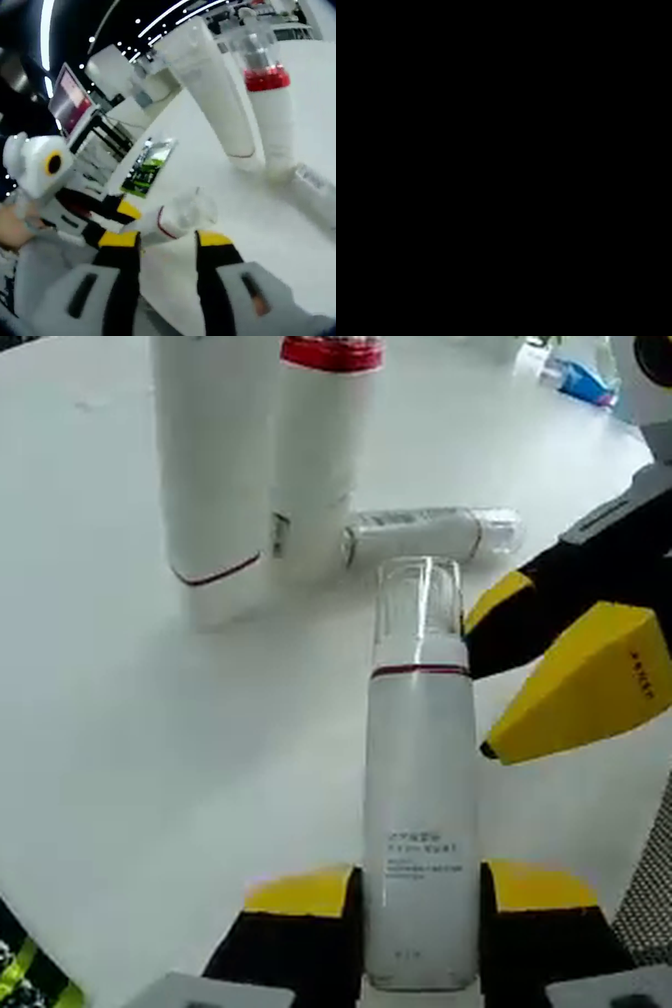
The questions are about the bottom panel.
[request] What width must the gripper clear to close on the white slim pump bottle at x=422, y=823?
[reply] 2.7 cm
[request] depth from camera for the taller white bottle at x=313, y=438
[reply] 17.9 cm
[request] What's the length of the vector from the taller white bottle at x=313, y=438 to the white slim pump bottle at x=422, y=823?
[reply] 15.7 cm
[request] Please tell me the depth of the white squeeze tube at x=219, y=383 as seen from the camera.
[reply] 12.8 cm
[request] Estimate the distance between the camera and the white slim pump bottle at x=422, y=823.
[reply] 10.1 cm
